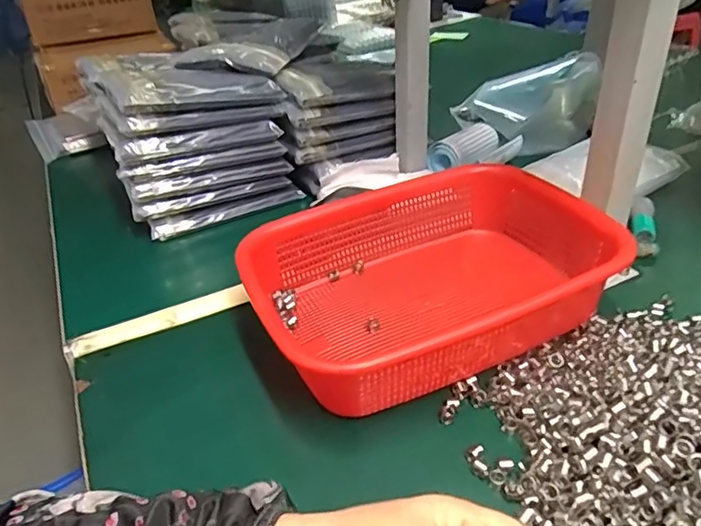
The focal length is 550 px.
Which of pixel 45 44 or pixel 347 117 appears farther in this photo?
pixel 45 44

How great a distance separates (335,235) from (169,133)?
0.244 metres

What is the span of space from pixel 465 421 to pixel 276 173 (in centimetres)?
41.3

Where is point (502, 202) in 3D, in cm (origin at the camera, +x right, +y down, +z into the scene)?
(15.1, -6.0, 55.2)

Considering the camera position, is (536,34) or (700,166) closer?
(700,166)

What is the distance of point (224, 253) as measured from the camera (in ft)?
2.304

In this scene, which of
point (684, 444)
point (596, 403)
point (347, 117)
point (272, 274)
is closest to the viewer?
point (684, 444)

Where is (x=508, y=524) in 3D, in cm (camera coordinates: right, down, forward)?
(7.4, 12.3, 26.0)

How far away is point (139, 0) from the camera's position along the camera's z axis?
4.328 ft

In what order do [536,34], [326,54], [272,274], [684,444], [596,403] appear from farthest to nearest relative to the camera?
[536,34]
[326,54]
[272,274]
[596,403]
[684,444]

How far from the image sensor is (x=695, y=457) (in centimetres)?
31.0

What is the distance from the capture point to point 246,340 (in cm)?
46.2

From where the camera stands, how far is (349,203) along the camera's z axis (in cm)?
52.4

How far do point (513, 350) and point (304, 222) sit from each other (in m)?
0.213

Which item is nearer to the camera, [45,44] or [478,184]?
[478,184]

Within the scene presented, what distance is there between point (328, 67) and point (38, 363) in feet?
6.255

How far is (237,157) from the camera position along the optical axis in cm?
66.5

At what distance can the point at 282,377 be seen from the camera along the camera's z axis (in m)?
0.422

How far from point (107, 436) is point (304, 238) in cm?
23.0

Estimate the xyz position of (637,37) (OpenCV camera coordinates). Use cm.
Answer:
(20.2, -15.9, 39.2)

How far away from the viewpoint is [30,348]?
7.034 feet

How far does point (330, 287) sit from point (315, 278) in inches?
0.71

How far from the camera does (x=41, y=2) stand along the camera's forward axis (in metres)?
1.259
